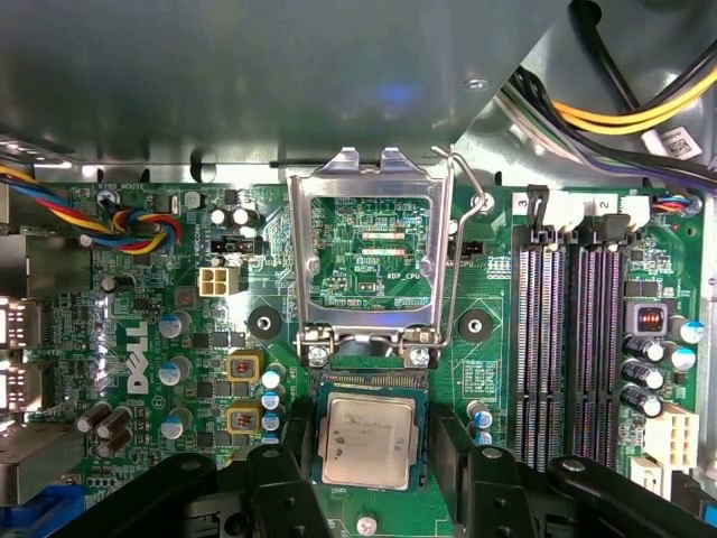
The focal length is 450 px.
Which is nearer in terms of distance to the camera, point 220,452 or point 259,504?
point 259,504

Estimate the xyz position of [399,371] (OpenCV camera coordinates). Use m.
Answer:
(0.015, 0.033, 0.157)

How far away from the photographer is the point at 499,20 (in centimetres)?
6.3

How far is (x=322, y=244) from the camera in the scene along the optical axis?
0.507ft

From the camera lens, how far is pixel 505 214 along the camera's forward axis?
156 millimetres

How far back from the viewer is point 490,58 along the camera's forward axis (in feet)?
0.248

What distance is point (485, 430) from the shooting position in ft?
0.506

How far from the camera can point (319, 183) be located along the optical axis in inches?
5.04

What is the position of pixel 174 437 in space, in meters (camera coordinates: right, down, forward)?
(-0.063, 0.055, 0.153)

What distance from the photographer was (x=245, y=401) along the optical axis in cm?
15.8

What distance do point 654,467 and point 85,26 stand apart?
0.646ft

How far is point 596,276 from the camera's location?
0.493 feet

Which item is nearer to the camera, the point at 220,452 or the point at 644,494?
the point at 644,494

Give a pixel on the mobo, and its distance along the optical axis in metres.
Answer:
(493, 382), 0.159 metres

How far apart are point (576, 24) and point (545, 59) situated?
0.66 inches

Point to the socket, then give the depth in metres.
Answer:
(370, 385), 0.155 metres

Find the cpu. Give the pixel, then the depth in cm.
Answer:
(364, 443), 15.3 cm

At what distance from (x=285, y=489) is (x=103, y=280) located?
10.2 centimetres

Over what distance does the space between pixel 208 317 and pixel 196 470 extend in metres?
0.067

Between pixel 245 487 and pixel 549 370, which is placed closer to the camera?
pixel 245 487
